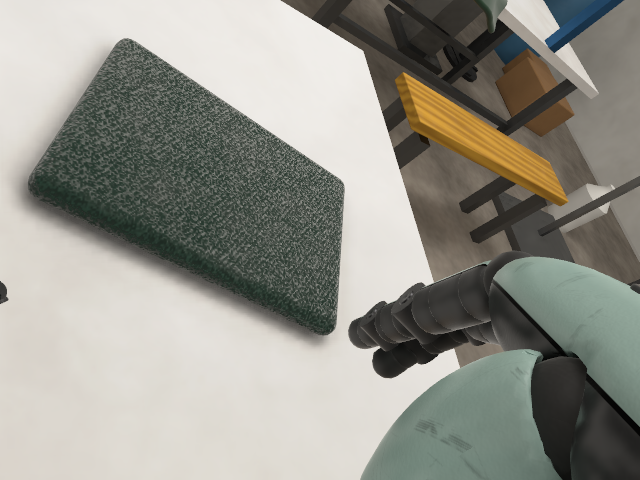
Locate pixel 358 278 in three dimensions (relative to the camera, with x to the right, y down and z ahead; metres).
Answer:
(0.052, 0.052, 0.681)

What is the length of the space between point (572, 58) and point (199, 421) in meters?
3.240

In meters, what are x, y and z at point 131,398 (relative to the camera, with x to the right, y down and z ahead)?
(-0.153, 0.129, 0.413)

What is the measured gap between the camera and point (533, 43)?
2.567 meters

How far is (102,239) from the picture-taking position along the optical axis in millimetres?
464

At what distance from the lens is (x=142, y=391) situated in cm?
42.2

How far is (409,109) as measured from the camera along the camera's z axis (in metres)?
1.910

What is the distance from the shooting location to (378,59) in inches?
125.56

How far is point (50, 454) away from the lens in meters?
0.359

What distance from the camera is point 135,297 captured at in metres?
0.458

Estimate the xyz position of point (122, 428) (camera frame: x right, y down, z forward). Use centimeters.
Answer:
(-15.5, 14.7, 39.8)

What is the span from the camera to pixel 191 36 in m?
0.698

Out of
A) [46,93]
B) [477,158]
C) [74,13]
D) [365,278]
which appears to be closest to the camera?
[46,93]

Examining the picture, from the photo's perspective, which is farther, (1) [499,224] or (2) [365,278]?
(1) [499,224]

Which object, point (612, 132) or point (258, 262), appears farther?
point (612, 132)

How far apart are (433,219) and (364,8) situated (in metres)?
1.702

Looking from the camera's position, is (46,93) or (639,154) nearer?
(46,93)

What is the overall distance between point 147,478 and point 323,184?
410mm

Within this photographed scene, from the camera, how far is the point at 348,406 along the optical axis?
56.1 centimetres

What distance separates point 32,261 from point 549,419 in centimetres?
43.6

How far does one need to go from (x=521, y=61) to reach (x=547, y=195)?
2.550 m

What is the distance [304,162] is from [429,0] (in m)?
3.300

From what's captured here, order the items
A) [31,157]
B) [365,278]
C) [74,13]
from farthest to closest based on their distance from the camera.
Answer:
[365,278] > [74,13] > [31,157]
